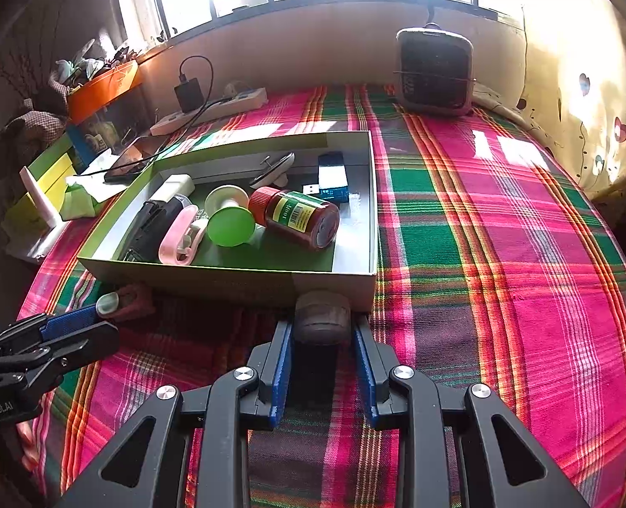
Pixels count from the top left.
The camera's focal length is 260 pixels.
depth to the surface at (125,199) ... 21.3 cm
depth to the small brownish cylinder at (322,318) ... 11.1 cm
depth to the blue stick at (332,175) ... 19.2 cm
depth to the red-capped bottle at (298,215) ... 14.7 cm
depth to the surface at (217,258) ... 17.6 cm
depth to the surface at (216,359) ... 12.8 cm
